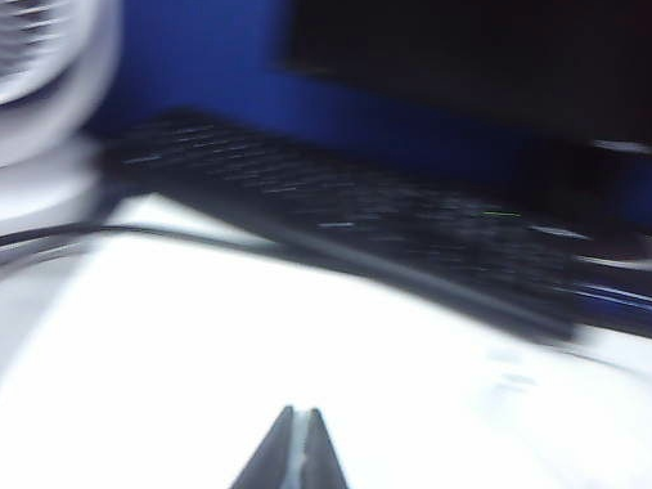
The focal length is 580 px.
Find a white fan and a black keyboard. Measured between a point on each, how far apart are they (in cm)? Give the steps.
White fan: pixel (28, 13), depth ~ 41.3 cm
Black keyboard: pixel (437, 241), depth ~ 49.5 cm
Gap across the image ~ 34.4 cm
Depth gap = 49.5 - 41.3 = 8.2 cm
Total distance = sqrt(gap across the image**2 + depth gap**2) = sqrt(34.4**2 + 8.2**2) = 35.4 cm
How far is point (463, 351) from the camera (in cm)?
43.0
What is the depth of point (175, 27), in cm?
61.0
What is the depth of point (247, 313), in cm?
41.3
